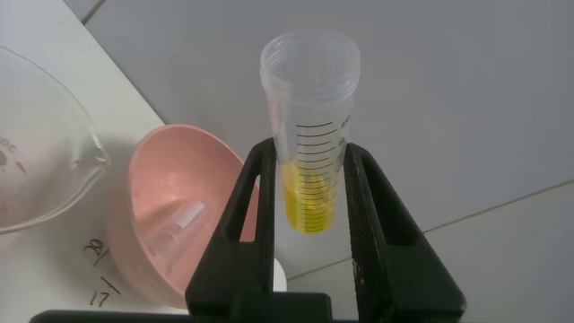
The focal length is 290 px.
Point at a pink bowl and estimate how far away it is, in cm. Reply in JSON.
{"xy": [186, 166], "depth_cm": 27.4}
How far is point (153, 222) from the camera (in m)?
0.248
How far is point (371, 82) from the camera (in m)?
0.280
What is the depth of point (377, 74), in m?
0.276
